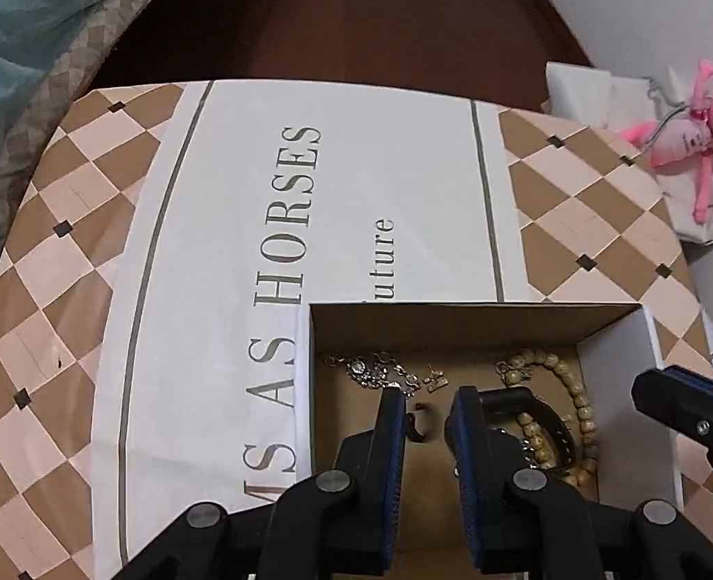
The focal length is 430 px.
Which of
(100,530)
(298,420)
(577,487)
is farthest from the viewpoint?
(577,487)

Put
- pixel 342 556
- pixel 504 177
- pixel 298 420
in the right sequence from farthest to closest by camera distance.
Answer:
pixel 504 177
pixel 298 420
pixel 342 556

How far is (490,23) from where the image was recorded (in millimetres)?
1181

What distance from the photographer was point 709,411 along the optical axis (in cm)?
10.7

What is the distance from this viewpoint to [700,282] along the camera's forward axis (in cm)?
70.0

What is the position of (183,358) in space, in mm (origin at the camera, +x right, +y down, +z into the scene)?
(-101, 39, 229)

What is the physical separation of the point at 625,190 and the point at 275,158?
0.981 ft

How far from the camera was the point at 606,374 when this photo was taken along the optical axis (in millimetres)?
217

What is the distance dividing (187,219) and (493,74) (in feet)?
3.604

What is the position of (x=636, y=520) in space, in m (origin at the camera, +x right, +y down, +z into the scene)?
(0.048, 0.043, 0.056)

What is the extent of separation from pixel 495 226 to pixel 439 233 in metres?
0.043

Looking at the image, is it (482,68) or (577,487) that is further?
(482,68)

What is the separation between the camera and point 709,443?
100 mm

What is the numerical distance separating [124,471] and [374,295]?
0.184 m

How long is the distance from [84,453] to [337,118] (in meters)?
0.291

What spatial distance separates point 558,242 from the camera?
0.934ft

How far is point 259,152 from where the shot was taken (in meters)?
0.291

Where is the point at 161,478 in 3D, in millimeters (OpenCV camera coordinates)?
(-111, 102, 201)

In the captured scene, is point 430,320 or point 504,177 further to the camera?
point 504,177

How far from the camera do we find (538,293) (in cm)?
26.6

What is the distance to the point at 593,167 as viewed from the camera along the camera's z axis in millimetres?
322

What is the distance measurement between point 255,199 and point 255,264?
4.8cm
